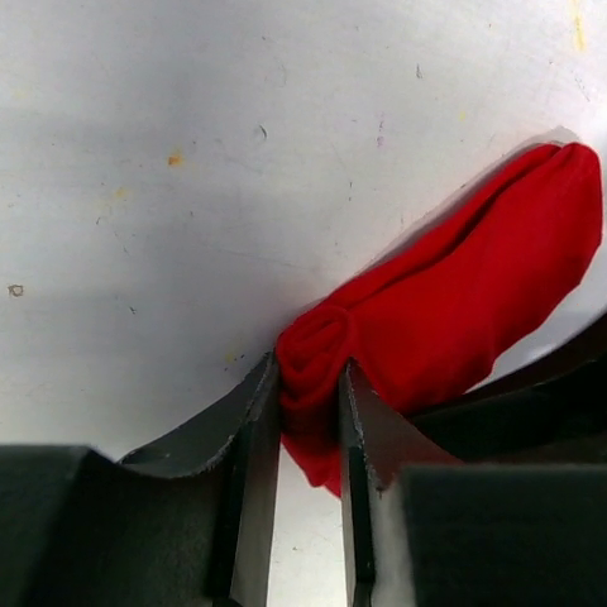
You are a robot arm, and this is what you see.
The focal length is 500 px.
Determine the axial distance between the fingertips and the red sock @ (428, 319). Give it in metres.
0.024 m
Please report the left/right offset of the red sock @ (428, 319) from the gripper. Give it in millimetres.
Right 38 mm
